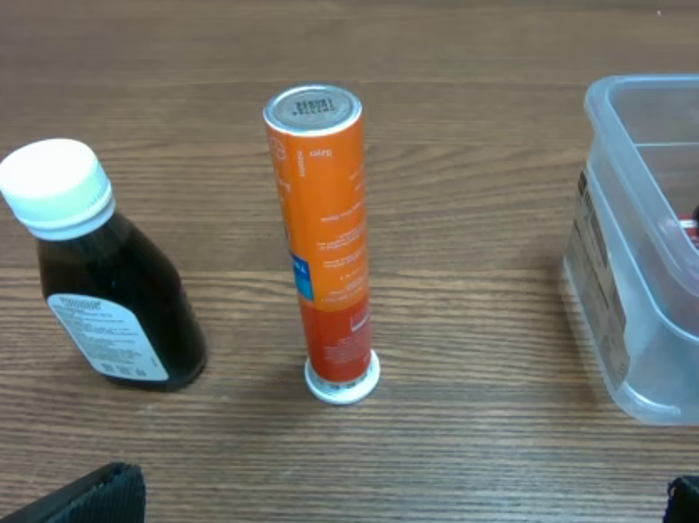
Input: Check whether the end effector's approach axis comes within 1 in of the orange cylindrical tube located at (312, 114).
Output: No
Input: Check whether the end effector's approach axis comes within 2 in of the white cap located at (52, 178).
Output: No
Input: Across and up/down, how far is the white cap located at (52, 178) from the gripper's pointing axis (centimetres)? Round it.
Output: left 11; up 3
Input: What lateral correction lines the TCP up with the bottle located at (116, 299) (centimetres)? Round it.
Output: left 11
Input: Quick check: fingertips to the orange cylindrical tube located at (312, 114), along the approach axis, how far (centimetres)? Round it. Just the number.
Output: 9
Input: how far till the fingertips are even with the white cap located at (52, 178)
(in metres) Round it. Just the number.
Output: 0.10
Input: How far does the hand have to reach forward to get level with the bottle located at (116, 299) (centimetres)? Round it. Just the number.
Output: 11
